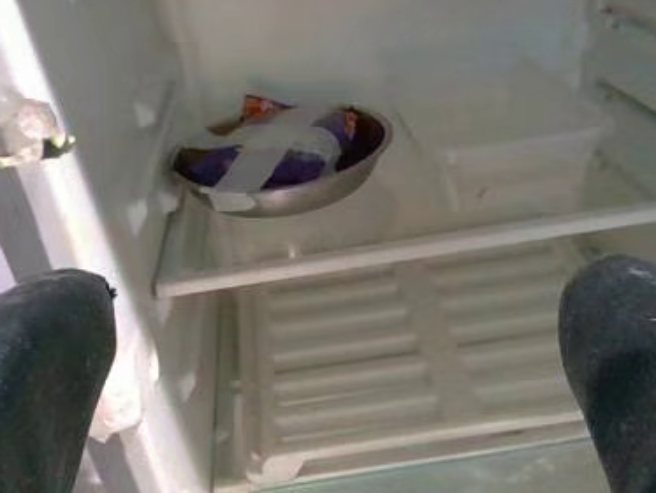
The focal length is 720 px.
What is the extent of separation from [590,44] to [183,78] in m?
0.340

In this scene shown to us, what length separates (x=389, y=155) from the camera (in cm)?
49.0

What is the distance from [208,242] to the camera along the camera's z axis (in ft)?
1.493

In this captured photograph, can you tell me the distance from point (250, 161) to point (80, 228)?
0.622 feet

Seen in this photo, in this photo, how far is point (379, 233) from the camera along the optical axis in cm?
45.5

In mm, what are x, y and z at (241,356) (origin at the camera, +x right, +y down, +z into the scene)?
(-73, 93, 599)

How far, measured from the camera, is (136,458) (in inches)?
14.35

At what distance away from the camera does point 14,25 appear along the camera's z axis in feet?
0.863

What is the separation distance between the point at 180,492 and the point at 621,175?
418 mm

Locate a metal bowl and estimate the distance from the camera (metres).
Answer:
[280, 157], 0.483 metres

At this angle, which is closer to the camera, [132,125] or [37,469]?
[37,469]

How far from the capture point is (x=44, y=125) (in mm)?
278

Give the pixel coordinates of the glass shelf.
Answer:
(465, 222)

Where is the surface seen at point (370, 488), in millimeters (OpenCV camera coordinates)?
(31, 178, 525)

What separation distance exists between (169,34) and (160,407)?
30.6 centimetres

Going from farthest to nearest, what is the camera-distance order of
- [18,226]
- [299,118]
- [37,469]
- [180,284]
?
[299,118]
[180,284]
[18,226]
[37,469]

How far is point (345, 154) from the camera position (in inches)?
19.56

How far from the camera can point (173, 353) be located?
1.447ft

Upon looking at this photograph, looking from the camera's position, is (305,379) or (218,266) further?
(305,379)
